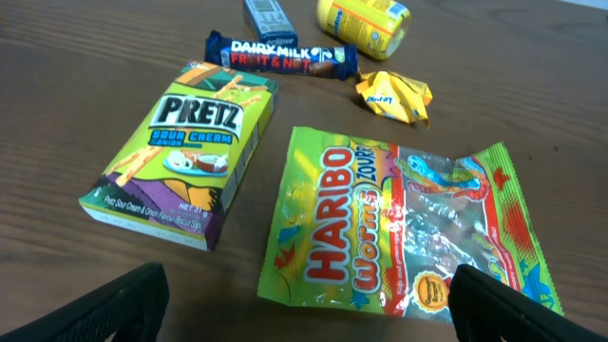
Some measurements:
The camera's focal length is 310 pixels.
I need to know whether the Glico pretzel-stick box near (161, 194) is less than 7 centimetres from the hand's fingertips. no
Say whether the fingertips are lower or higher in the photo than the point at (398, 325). higher
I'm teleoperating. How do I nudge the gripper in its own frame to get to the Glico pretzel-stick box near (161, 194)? left: 8.6 centimetres, down: 2.1 centimetres, forward: 8.9 centimetres
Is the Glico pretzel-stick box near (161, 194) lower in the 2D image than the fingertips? no
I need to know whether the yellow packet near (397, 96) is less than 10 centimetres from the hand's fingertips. no
